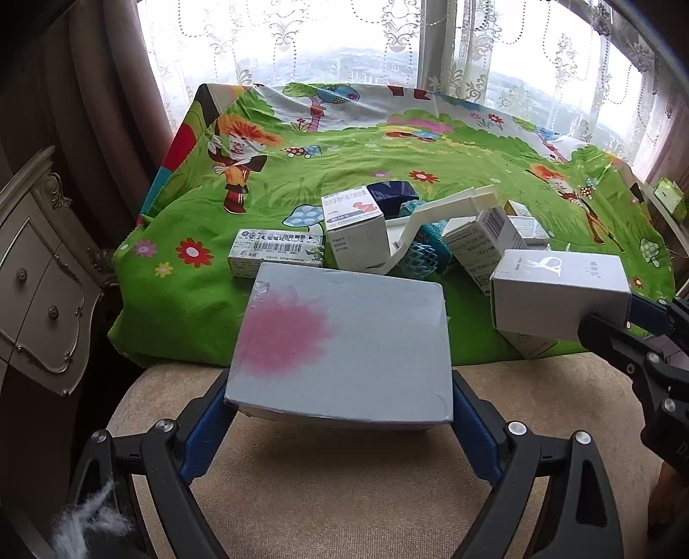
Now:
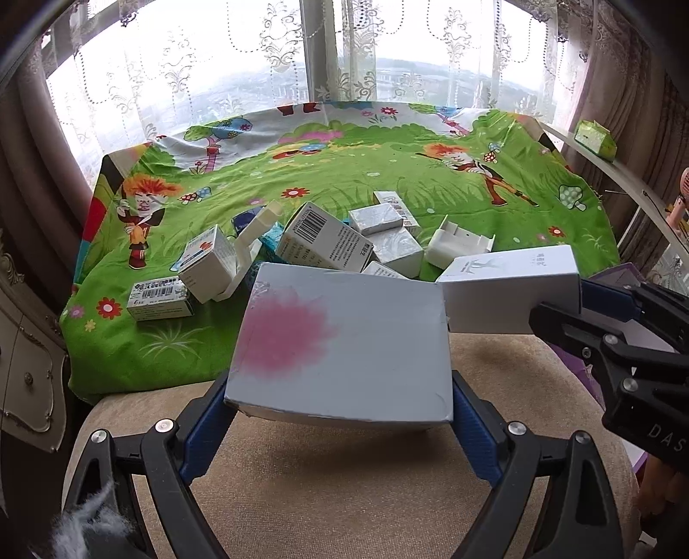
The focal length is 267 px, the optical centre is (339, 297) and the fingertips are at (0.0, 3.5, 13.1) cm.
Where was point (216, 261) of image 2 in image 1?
[382, 229]
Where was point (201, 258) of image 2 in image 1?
[364, 220]
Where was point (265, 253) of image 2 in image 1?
[424, 236]
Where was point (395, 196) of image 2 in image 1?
[526, 211]
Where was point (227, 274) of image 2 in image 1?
[387, 247]
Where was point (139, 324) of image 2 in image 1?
[237, 280]
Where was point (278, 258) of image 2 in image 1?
[440, 245]
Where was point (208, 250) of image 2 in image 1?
[373, 212]
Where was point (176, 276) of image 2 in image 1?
[306, 233]
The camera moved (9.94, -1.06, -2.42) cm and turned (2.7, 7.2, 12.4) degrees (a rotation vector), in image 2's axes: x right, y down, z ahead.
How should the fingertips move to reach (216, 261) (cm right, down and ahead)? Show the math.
Same point in image 1: (382, 229)
Lens distortion: too large to triangulate
Estimated depth ≈ 20.2 cm
Right of the camera ≈ -10.1 cm
Down from the camera ≈ -3.0 cm
Offset = (right, down, depth) - fingertips = (-10.1, -3.0, 20.2) - (0.0, 3.5, 13.1) = (-10.1, -6.5, 7.1) cm
Is that point where the fingertips would close? no
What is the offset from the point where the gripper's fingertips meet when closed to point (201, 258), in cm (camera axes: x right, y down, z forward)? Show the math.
Same point in image 1: (364, 220)
Lens distortion: too large to triangulate
Estimated depth ≈ 19.7 cm
Right of the camera ≈ -11.4 cm
Down from the camera ≈ -3.2 cm
Offset = (right, down, depth) - fingertips = (-11.4, -3.2, 19.7) - (0.0, 3.5, 13.1) = (-11.4, -6.7, 6.6) cm
Is that point where the fingertips would close? no
